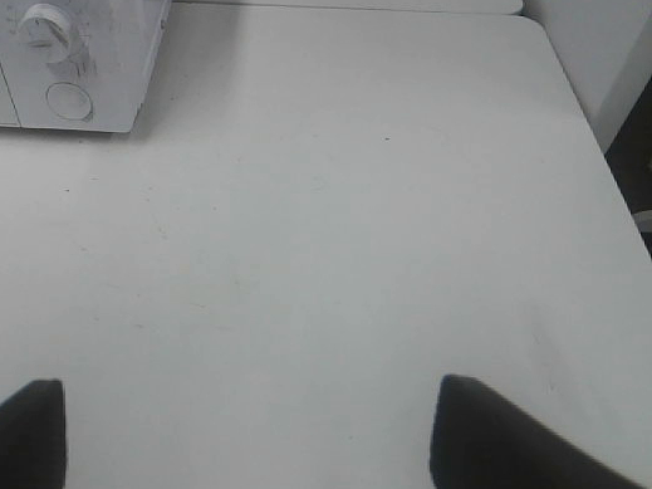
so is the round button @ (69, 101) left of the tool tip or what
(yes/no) yes
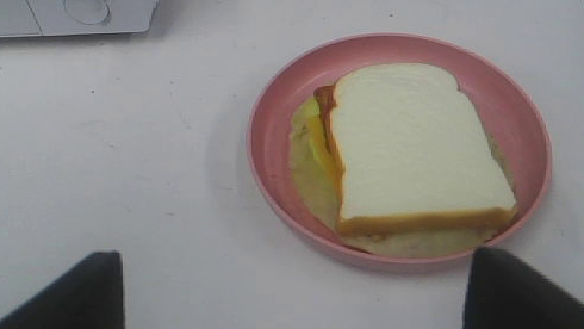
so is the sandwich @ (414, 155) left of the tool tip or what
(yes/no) no
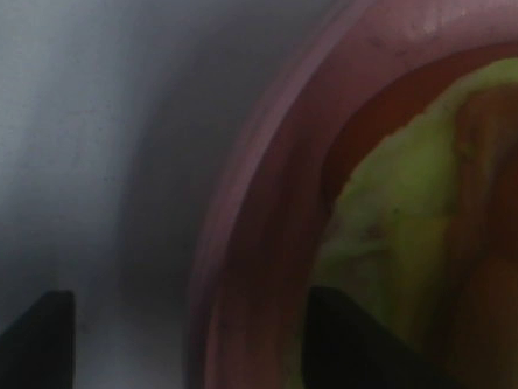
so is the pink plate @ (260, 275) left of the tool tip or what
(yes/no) no
